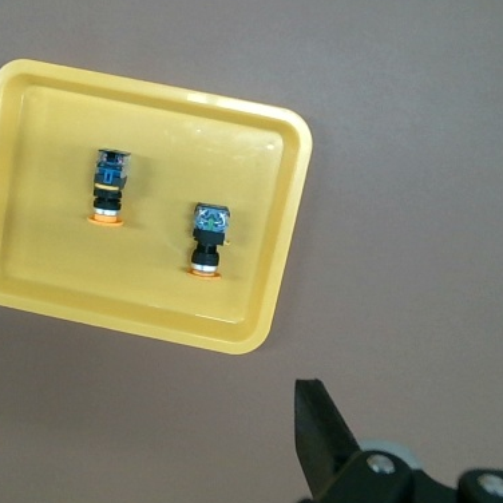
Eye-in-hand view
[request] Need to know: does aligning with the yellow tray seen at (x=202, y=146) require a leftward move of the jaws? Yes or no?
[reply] No.
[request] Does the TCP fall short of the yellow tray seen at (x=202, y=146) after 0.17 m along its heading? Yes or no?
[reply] Yes.
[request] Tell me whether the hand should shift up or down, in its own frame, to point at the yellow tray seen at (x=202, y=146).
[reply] Up.
